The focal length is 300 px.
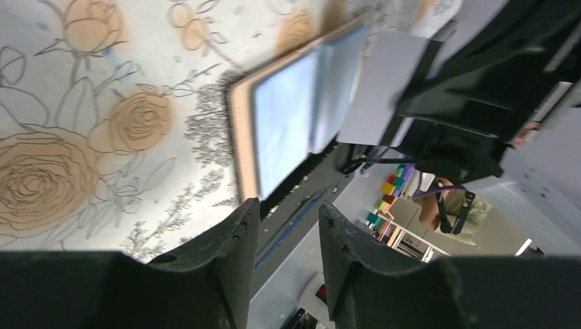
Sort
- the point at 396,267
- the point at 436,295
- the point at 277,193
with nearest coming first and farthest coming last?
the point at 436,295, the point at 396,267, the point at 277,193

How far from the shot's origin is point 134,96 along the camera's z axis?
11.4 centimetres

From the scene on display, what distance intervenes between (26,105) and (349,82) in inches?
8.83

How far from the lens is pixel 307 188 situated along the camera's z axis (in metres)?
0.32

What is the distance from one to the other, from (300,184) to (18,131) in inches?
9.05

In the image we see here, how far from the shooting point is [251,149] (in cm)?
18.8

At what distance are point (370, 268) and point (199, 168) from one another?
125mm

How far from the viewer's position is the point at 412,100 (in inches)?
8.14

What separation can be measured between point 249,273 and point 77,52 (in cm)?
9.7

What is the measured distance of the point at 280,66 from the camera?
0.17 metres

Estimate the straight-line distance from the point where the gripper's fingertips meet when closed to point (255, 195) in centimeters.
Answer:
7.3

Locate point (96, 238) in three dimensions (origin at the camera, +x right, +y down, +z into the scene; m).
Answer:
(-0.087, 0.032, 0.130)

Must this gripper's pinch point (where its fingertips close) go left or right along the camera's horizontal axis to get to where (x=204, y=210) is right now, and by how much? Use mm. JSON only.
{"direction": "left", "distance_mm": 53}

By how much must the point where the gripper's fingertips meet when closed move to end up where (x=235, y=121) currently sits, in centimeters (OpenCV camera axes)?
(-2.9, -4.4, 1.4)

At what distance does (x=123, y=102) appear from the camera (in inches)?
4.39

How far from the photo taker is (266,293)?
0.37 meters

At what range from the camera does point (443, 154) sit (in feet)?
1.18

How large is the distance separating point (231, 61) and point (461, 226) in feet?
4.40

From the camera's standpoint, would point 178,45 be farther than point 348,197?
No

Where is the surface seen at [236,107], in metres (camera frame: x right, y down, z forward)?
(-0.030, -0.032, 0.156)

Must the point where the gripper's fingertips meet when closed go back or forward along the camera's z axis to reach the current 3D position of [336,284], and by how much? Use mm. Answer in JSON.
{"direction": "back", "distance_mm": 57}

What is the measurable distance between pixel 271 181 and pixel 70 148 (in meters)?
0.14

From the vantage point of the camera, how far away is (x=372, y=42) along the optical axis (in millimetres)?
280

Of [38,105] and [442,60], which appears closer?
[38,105]

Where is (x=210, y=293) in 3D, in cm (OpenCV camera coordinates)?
(-1.8, 2.7, 6.4)

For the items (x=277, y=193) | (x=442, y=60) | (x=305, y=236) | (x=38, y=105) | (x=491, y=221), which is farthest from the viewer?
(x=491, y=221)

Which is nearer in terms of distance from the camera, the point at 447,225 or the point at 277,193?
the point at 277,193
